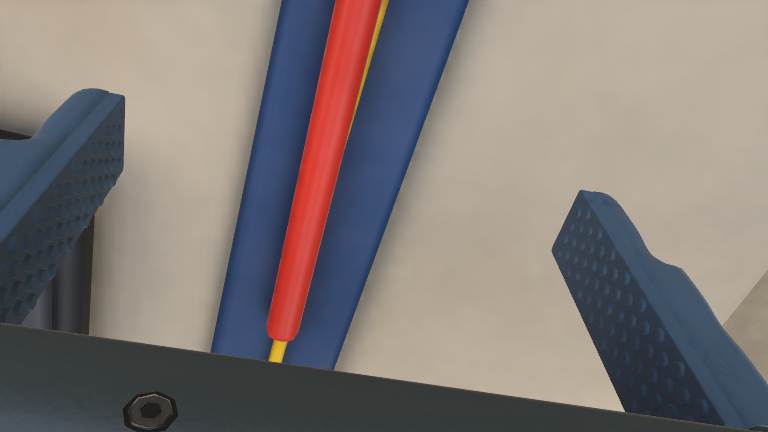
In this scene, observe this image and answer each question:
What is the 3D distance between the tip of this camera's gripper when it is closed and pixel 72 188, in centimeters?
6.4

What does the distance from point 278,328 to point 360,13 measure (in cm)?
13.6

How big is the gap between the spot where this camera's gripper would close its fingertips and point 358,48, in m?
0.061

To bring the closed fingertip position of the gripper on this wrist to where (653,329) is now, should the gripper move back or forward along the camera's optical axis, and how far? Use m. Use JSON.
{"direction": "back", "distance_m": 0.037}

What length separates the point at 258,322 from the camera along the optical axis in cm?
27.7

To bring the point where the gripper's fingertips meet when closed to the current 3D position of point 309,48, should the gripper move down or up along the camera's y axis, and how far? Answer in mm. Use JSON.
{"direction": "up", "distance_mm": 47}

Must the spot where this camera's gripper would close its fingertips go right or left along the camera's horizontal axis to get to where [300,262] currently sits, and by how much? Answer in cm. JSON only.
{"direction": "left", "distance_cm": 2.6}

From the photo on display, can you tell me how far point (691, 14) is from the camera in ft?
0.713

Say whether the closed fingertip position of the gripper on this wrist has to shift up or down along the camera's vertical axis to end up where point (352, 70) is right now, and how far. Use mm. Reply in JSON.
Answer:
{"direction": "up", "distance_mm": 38}

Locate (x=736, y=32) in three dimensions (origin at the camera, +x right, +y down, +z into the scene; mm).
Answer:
(127, -66, 222)

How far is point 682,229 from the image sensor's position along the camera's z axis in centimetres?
27.0

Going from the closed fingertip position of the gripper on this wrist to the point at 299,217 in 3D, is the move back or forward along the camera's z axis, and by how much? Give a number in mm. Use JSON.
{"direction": "forward", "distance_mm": 78}

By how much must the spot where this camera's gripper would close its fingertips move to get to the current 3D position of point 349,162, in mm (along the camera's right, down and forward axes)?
(-7, -11, 80)

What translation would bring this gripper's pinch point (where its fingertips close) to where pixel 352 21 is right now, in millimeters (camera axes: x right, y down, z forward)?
(-3, -51, 37)

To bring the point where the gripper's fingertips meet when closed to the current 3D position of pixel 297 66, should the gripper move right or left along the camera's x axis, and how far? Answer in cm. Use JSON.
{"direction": "left", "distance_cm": 2.3}

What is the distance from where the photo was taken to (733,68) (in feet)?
0.752

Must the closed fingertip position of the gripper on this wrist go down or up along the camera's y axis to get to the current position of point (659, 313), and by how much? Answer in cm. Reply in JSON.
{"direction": "down", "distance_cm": 2.7}

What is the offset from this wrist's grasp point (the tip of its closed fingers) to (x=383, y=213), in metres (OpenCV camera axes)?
(0.006, 0.008, 0.094)
